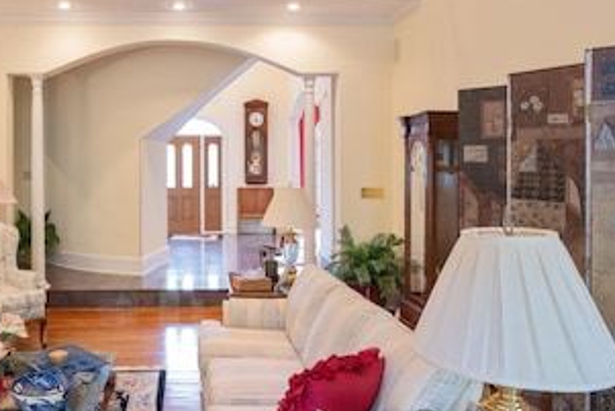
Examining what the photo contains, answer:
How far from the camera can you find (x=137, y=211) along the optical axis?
24.3 feet

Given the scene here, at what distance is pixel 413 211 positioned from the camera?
5233mm

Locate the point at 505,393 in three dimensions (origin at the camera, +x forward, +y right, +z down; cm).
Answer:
(162, 44, 42)

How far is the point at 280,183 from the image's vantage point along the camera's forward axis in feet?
39.0

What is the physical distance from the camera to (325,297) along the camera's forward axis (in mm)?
3582

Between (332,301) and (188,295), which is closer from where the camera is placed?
(332,301)

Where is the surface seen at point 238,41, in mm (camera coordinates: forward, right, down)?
(6246, -712, -1661)

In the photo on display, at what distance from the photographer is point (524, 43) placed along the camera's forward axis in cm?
405

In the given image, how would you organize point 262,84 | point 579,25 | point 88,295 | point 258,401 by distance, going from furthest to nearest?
point 262,84, point 88,295, point 579,25, point 258,401

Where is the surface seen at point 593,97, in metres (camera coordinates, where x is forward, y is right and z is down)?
(3.16, 1.29, -0.52)

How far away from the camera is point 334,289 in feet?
11.8

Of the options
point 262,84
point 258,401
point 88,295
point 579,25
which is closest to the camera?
point 258,401

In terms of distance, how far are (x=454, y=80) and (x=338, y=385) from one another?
10.7ft

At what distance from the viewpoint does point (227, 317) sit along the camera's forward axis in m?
4.21

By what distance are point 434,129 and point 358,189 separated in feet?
6.32

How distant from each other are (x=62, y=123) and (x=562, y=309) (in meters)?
6.91

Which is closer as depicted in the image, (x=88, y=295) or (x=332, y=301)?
(x=332, y=301)

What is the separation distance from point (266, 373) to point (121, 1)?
152 inches

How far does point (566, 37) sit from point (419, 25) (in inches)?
90.6

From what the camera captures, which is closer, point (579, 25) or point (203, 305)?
point (579, 25)

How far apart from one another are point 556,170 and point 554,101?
37cm

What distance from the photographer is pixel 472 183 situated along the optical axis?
176 inches

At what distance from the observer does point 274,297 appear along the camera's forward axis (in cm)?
450
